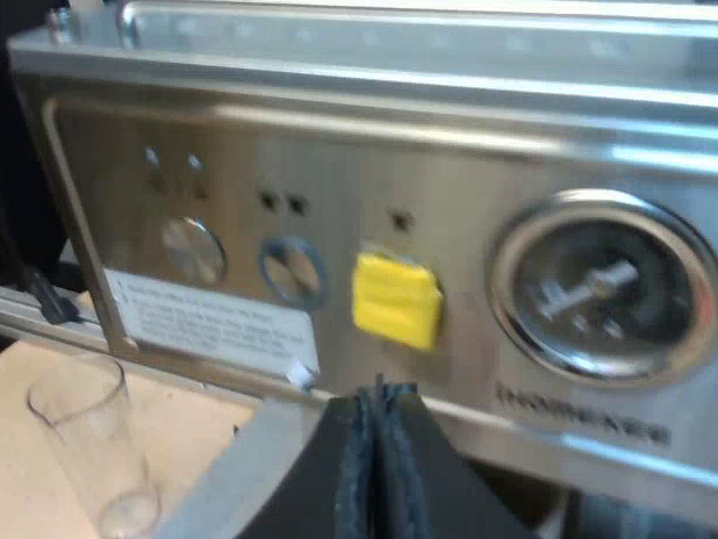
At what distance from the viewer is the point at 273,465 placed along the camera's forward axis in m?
0.42

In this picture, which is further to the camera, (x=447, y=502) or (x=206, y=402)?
(x=206, y=402)

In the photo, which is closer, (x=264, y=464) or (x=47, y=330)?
(x=264, y=464)

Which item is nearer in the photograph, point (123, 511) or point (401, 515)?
point (401, 515)

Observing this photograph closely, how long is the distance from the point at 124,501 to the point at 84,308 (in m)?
0.26

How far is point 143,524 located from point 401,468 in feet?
1.32

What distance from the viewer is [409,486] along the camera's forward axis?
0.09m

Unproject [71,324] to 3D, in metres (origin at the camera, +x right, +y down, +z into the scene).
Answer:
(-0.251, 0.048, 0.625)

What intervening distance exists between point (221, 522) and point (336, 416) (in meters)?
0.32

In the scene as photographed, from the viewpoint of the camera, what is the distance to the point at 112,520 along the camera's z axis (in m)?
0.43

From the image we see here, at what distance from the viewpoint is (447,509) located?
0.08 metres

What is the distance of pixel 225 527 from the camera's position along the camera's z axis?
38.9cm

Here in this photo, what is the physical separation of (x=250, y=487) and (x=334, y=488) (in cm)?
34.9

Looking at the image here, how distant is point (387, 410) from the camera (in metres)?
0.11

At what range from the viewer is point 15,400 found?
0.57 metres

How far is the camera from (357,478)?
0.287ft

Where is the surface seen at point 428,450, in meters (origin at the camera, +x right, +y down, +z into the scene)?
(0.009, 0.024, 0.092)
